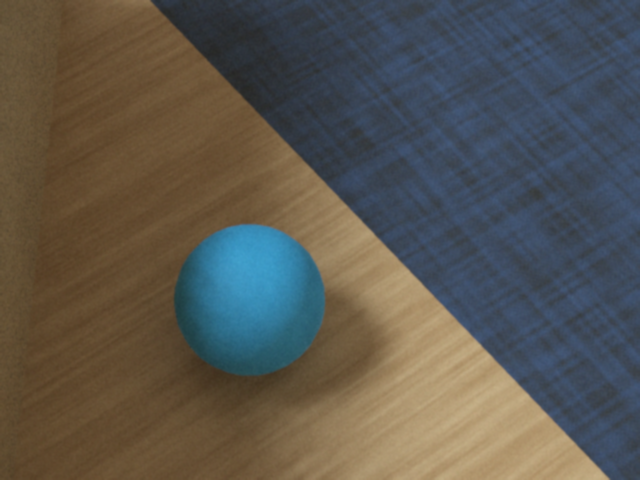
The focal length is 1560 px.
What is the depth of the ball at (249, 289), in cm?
57.2
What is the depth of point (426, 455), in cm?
58.2
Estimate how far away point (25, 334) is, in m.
0.60
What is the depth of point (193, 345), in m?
0.57
